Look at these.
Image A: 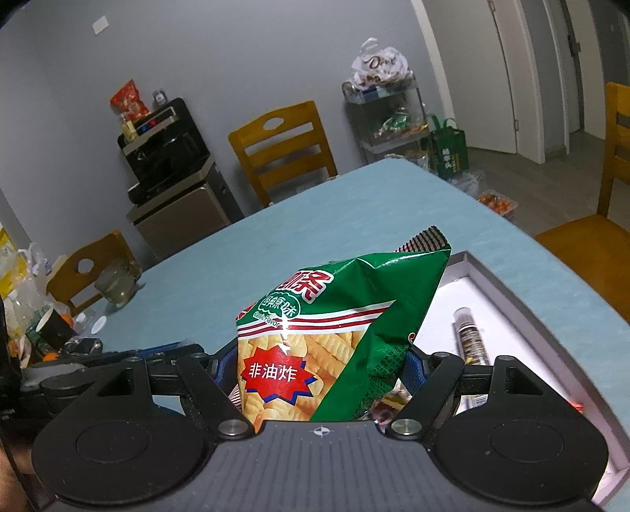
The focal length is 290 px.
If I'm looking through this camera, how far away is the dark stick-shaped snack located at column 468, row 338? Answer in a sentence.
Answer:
Relative to the camera, the dark stick-shaped snack located at column 468, row 338 sits at a depth of 233 mm.
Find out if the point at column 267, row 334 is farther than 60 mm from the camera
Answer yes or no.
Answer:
Yes
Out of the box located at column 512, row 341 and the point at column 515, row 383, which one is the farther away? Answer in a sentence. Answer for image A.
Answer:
Between the box located at column 512, row 341 and the point at column 515, row 383, the more distant from the lens is the box located at column 512, row 341.
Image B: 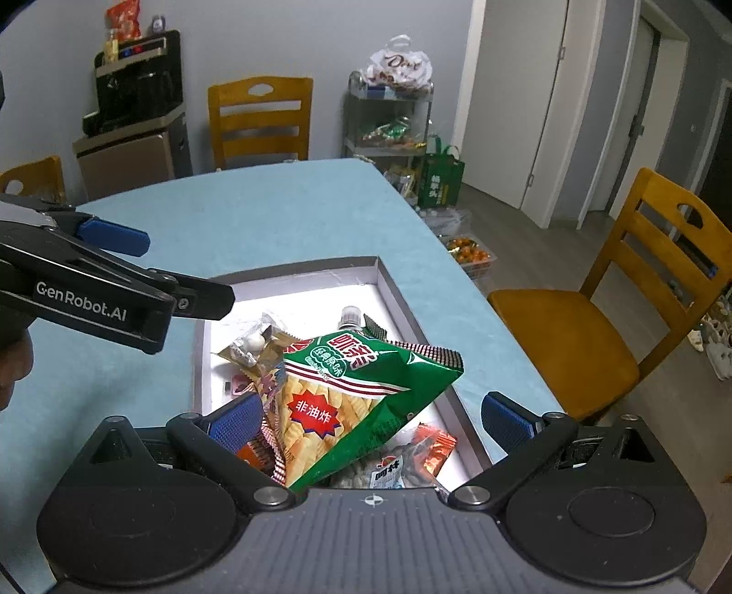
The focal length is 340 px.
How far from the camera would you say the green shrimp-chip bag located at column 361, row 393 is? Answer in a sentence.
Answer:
The camera is separated from the green shrimp-chip bag located at column 361, row 393 by 186 mm.
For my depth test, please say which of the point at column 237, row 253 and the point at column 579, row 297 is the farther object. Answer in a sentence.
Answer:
Checking the point at column 237, row 253 against the point at column 579, row 297, the farther from the camera turns out to be the point at column 579, row 297.
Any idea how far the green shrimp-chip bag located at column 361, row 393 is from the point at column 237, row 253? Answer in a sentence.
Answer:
The actual distance between the green shrimp-chip bag located at column 361, row 393 and the point at column 237, row 253 is close to 307 mm.
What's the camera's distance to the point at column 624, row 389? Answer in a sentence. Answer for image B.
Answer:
The point at column 624, row 389 sits 694 mm from the camera.
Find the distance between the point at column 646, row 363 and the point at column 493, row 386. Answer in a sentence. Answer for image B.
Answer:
The point at column 646, row 363 and the point at column 493, row 386 sit about 803 mm from each other.
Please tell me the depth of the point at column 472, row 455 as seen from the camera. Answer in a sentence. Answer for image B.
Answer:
From the lens, the point at column 472, row 455 is about 221 mm away.
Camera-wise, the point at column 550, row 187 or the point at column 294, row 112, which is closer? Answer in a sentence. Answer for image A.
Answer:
Comparing the point at column 550, row 187 with the point at column 294, row 112, the nearer to the camera is the point at column 294, row 112.
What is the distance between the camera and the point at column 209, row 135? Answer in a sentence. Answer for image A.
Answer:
The point at column 209, row 135 lies at roughly 1281 mm from the camera.
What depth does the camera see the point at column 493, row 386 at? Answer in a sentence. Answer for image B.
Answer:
The distance from the camera to the point at column 493, row 386 is 290 mm.
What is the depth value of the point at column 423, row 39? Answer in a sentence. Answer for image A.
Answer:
The camera sees the point at column 423, row 39 at a depth of 1147 mm.
